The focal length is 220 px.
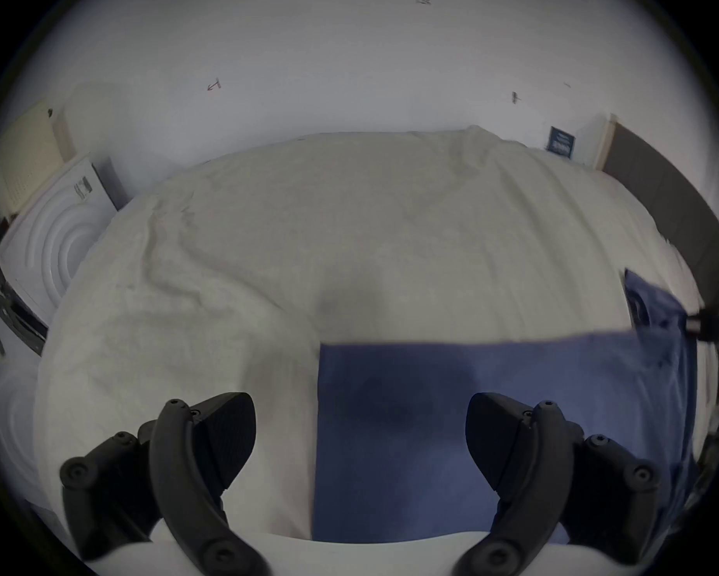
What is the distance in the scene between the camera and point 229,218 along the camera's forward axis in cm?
26.3

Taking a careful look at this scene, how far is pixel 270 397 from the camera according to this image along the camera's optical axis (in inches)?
4.97

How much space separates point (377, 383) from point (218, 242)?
0.778 ft

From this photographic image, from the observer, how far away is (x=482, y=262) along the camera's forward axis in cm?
19.2

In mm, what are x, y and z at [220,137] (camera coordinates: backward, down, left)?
(-532, -504, 460)

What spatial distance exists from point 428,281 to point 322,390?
11.9 cm

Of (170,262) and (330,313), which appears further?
(170,262)

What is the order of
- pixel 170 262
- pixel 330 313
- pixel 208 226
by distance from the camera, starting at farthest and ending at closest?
pixel 208 226 → pixel 170 262 → pixel 330 313

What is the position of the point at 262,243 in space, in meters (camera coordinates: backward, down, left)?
(-0.221, -0.048, 0.104)

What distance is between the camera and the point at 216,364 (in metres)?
0.139

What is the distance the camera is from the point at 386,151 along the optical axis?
15.21 inches

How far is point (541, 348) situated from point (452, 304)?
0.085m

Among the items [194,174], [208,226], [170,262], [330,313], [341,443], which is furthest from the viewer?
[194,174]

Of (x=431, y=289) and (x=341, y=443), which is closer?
(x=341, y=443)

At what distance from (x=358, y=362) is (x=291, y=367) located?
0.045 meters

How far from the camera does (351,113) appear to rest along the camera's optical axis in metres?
0.539

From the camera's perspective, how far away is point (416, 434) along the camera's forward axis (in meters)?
0.109

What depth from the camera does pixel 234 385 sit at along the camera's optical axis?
130 mm

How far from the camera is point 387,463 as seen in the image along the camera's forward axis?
9.9 cm

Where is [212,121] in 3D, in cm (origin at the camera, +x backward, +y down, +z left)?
(-48.1, -54.7, 47.7)

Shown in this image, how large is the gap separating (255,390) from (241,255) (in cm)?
14.3

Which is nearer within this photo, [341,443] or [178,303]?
[341,443]

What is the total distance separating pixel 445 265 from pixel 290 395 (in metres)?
0.165
